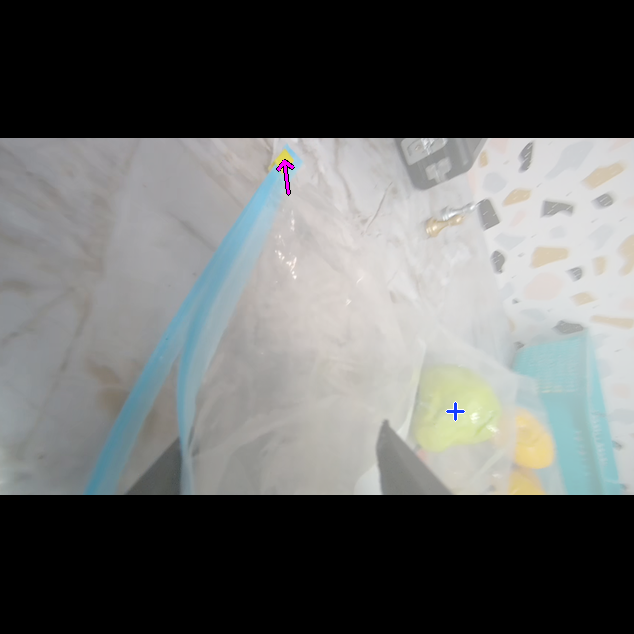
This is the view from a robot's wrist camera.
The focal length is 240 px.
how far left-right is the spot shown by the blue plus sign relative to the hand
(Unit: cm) Looks like 15.3 cm to the right.
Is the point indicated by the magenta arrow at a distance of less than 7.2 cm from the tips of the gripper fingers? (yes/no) No
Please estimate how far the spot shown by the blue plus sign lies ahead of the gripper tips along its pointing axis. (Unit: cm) The spot shown by the blue plus sign is 9.8 cm ahead.
